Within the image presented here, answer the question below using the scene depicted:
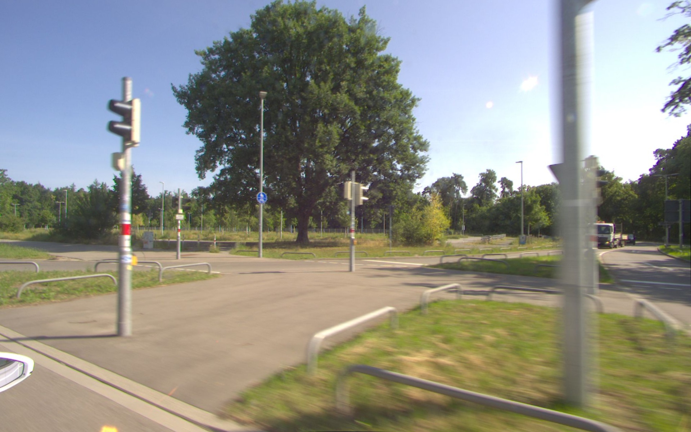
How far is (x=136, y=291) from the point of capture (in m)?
8.30

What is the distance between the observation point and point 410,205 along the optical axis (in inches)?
1358

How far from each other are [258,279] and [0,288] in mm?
5574

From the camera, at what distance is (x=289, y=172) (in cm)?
2330

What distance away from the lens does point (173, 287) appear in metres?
8.91

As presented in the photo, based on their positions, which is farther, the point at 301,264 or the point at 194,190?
the point at 194,190

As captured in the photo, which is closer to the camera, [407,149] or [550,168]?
[550,168]

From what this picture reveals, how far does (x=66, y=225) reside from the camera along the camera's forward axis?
3234 cm

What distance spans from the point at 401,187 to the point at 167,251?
2083 centimetres

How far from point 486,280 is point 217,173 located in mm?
27880

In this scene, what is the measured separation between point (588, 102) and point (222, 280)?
377 inches

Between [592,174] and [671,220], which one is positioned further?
[671,220]

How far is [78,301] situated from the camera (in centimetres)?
713

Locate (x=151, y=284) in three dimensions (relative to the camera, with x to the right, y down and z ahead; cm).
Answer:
(-499, 152, 905)

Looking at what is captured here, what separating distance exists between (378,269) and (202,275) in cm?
633

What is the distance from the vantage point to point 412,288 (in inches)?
360

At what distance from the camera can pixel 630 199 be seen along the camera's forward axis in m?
65.5

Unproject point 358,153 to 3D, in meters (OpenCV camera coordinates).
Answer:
(1.00, -5.11, 27.23)

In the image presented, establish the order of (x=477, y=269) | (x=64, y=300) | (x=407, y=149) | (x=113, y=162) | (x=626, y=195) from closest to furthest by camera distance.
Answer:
(x=113, y=162) → (x=64, y=300) → (x=477, y=269) → (x=407, y=149) → (x=626, y=195)

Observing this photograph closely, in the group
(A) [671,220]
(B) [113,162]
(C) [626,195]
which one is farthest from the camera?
(C) [626,195]

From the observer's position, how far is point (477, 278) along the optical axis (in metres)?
11.5

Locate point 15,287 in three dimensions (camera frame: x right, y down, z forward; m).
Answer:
(-7.29, 1.38, 7.80)

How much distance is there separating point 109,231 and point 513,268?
28.4 m
